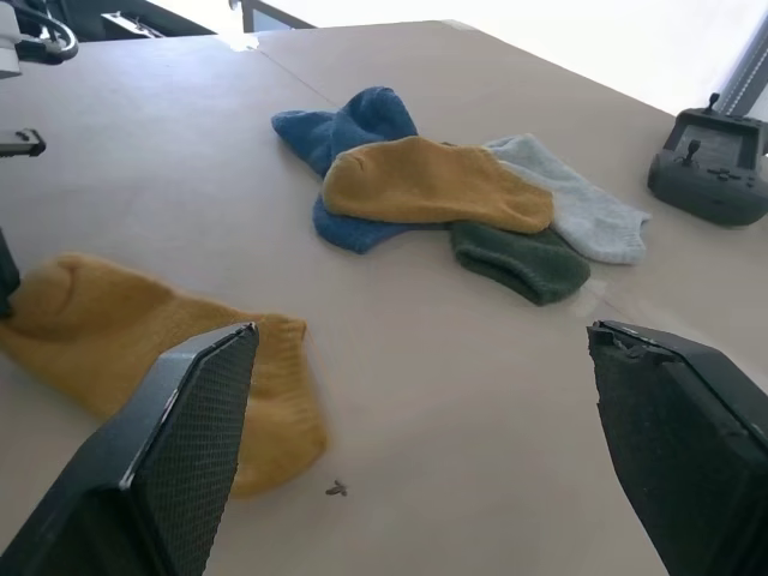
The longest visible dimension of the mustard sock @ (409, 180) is 6.5 inches.
